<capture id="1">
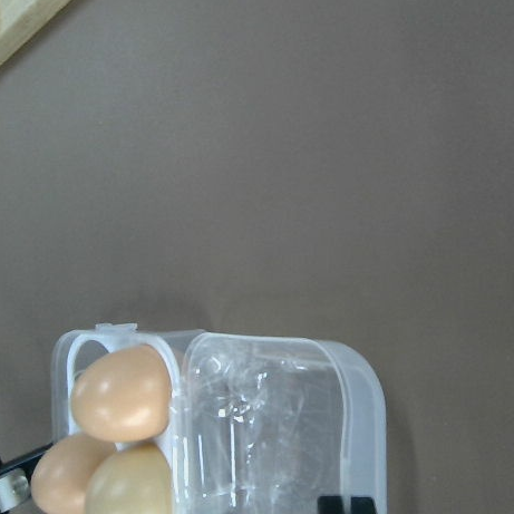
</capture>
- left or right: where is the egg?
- Left.
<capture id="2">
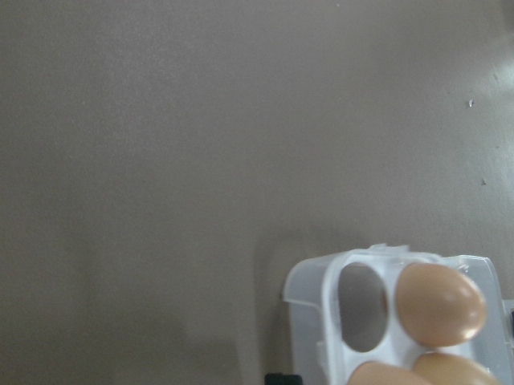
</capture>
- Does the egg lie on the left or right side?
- Right.
